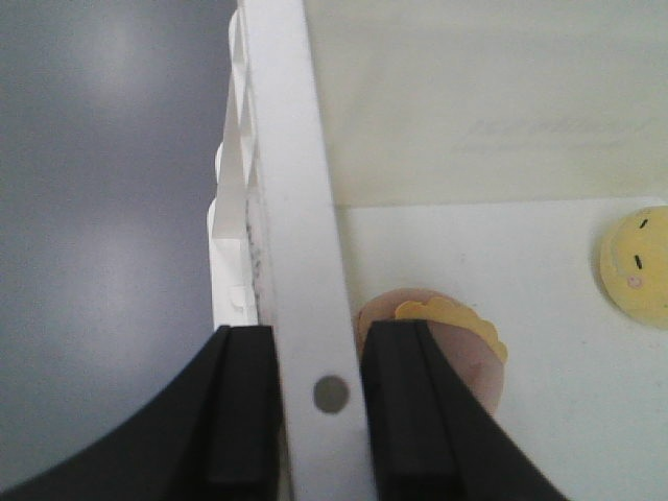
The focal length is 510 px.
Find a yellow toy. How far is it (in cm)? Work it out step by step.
Pixel: (634, 245)
Opposite edges: (634, 213), (634, 317)
Apparent size = 317 − 213 = 104 px
Physical size ≈ 7.3 cm
Depth = focal length × physical size ÷ apparent size = 510 × 7.3 ÷ 104 = 35.8 cm
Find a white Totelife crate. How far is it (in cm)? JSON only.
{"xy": [453, 148], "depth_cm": 30.6}
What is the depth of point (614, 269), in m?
0.368
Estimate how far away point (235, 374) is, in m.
0.091
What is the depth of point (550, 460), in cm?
32.3
